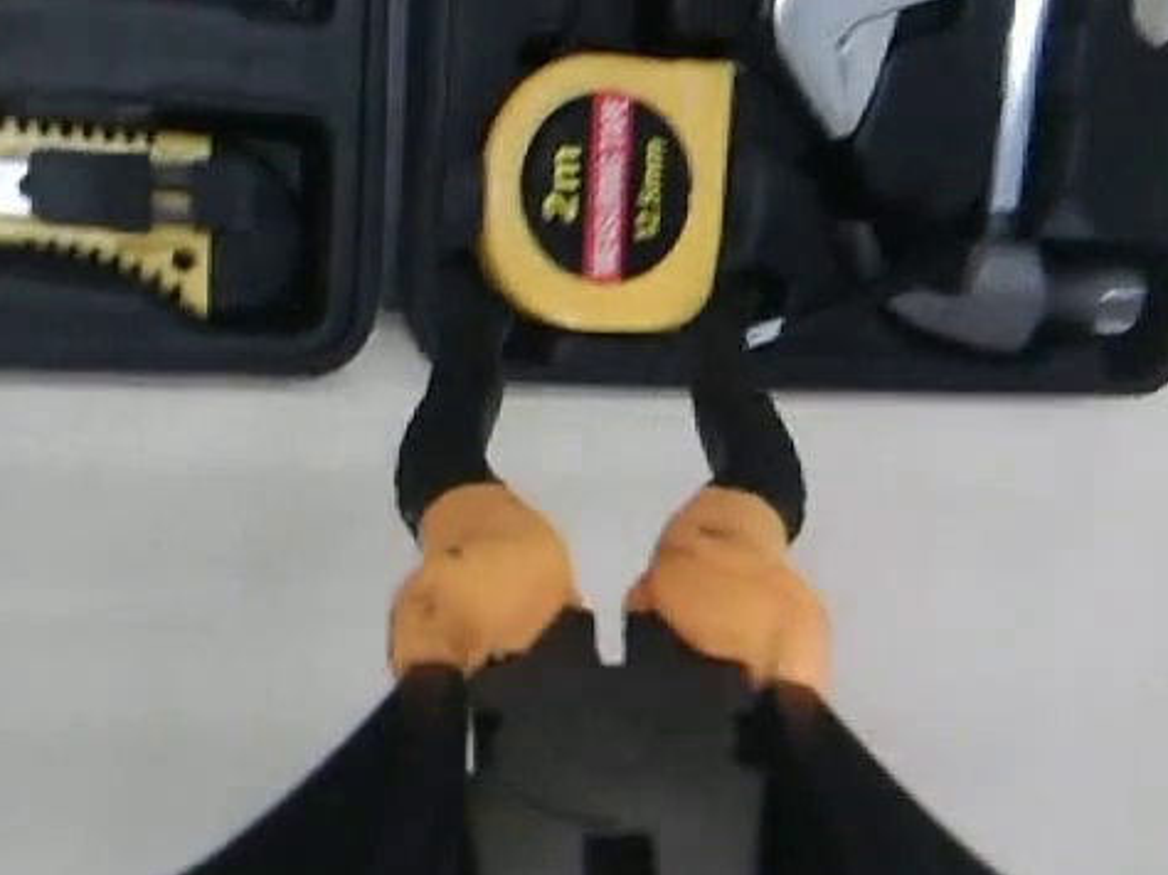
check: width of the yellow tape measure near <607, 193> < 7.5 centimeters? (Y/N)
Y
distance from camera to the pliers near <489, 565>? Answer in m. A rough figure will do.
0.12 meters
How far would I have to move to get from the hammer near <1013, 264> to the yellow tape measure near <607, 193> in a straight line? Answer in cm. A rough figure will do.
11 centimeters
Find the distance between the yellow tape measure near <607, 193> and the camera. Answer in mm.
268 millimeters
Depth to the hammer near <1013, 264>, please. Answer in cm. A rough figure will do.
31 centimeters
